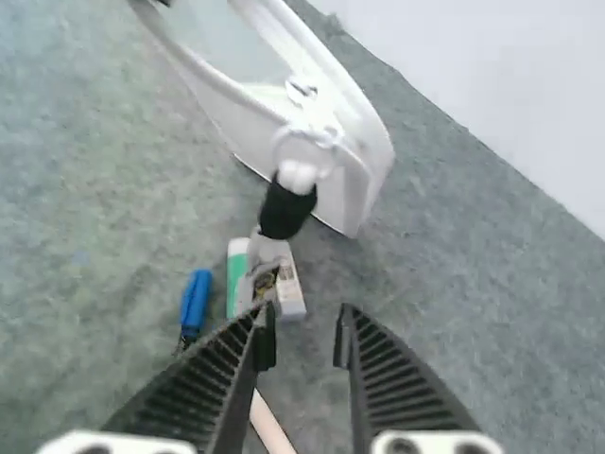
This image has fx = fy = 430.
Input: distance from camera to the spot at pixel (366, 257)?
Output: 0.334 m
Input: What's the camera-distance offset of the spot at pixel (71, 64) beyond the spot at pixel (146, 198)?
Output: 0.057 m
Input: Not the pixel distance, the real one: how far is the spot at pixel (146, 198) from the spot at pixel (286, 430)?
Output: 0.180 m
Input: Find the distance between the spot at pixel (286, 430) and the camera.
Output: 0.246 m
